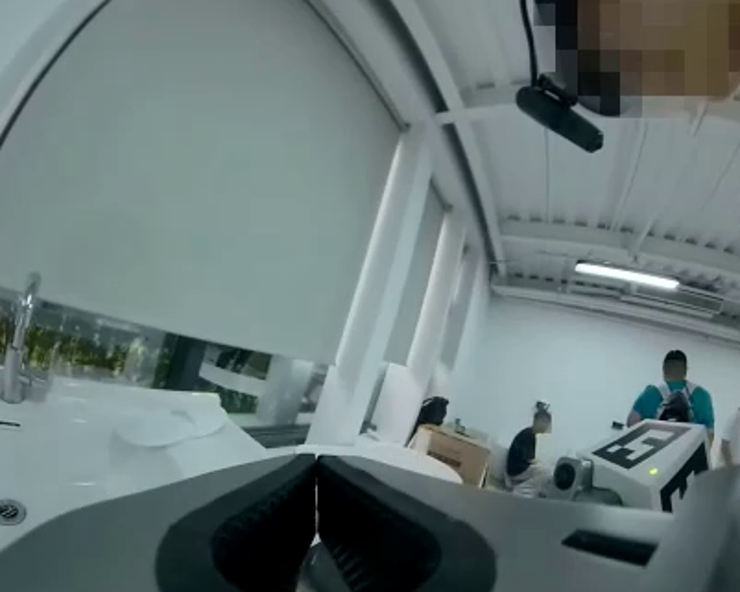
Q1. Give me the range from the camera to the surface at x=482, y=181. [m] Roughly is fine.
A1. roughly 2.3 meters

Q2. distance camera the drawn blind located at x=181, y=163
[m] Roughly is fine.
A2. roughly 0.7 meters

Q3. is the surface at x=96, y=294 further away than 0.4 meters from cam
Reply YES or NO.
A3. YES

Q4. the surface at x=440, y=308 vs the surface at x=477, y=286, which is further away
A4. the surface at x=477, y=286

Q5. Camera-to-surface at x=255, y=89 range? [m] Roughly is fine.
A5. roughly 0.8 meters

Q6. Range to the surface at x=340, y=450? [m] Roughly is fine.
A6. roughly 1.3 meters

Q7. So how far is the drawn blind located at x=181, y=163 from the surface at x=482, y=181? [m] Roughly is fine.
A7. roughly 2.3 meters

